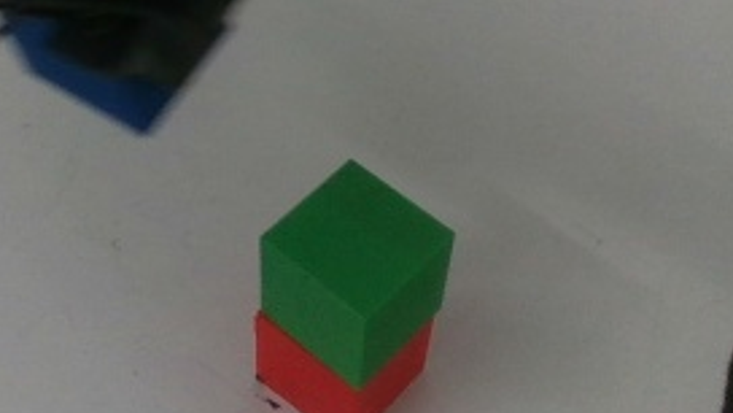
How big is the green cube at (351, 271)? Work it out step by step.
Physical size ~ 6.6 cm
Edge pixels: (290, 333), (416, 207)
Size in pixels = sqrt((416 - 290)**2 + (333 - 207)**2) = 178 px
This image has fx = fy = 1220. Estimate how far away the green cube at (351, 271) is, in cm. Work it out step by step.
Distance from the camera = focal length * physical size / size in pixels = 1220 * 6.6 / 178 = 45.2 cm
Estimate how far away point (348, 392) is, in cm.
44.7
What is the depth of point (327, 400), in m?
0.46
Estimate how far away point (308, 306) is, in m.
0.43
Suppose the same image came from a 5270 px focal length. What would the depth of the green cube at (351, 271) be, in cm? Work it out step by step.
Distance from the camera = focal length * physical size / size in pixels = 5270 * 6.6 / 178 = 195.4 cm
